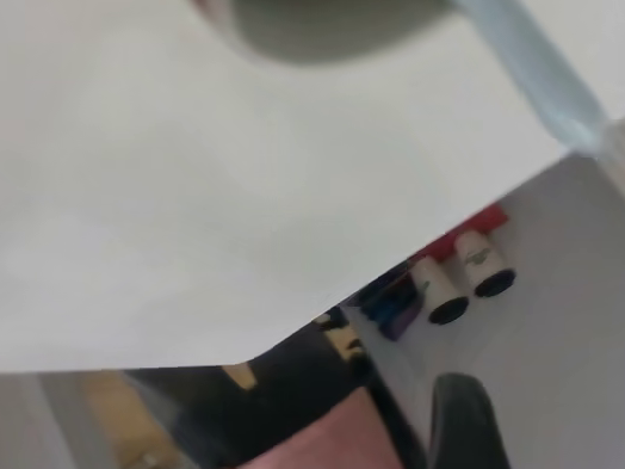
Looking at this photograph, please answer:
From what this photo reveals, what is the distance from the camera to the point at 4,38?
0.243m

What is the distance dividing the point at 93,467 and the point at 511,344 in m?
0.782

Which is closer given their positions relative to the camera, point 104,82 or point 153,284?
point 104,82

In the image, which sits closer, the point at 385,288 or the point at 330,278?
the point at 330,278

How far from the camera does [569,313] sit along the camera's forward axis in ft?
4.402

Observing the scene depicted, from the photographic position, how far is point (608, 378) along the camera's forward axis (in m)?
1.292

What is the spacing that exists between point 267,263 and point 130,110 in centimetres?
24.3

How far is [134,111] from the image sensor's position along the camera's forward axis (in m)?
0.307

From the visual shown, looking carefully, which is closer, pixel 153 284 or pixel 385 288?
pixel 153 284

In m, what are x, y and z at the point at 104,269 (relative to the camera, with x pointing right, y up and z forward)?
(-0.117, -0.020, 0.418)

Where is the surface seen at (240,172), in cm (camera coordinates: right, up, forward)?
(-3.9, 3.3, 39.5)

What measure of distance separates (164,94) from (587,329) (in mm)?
1185

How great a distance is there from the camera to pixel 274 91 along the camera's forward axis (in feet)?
1.123

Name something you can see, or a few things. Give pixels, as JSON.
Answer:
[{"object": "spoon handle", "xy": [533, 56]}]

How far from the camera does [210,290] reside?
1.726 feet

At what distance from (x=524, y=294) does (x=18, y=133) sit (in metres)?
1.229

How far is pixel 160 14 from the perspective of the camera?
26.5 centimetres

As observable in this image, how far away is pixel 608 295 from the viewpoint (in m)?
1.310
